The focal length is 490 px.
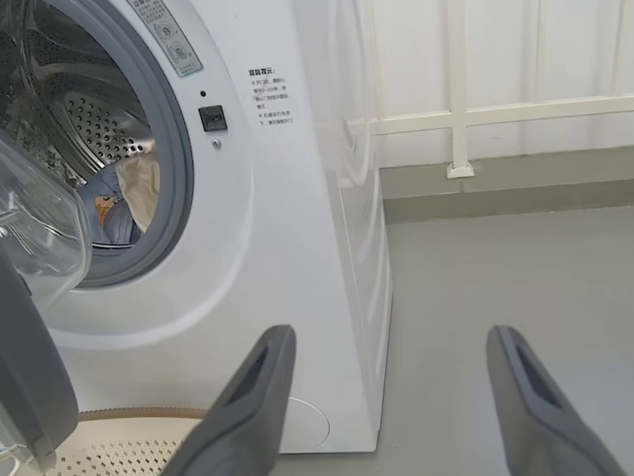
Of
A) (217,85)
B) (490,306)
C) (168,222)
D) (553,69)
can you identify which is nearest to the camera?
(217,85)

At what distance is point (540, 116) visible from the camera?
953mm

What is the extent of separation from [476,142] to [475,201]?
0.154 metres

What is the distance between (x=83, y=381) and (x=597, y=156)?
1055 mm

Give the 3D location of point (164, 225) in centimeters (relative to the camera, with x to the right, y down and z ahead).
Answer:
(-14.5, -1.2, 49.2)

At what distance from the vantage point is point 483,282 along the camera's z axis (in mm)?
869

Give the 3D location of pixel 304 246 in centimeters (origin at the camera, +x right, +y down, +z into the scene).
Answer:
(-1.0, 0.8, 45.1)

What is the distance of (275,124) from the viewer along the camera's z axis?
404 millimetres

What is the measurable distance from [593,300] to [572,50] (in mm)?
513

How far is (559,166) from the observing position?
3.323 ft

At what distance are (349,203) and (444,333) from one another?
0.360 meters

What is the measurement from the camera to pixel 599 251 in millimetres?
882

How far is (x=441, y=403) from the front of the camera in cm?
63.4

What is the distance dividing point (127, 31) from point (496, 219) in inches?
32.69

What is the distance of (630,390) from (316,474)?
41.7 cm

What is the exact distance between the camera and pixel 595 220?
969 millimetres

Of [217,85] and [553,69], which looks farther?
[553,69]

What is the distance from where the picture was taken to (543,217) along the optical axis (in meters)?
1.013

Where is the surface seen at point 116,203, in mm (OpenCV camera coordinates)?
(-240, -41, 624)

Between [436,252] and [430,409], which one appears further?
[436,252]

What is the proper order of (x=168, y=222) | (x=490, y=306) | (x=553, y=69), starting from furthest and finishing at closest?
(x=553, y=69)
(x=490, y=306)
(x=168, y=222)

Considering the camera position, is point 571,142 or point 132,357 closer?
point 132,357

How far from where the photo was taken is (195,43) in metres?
0.402
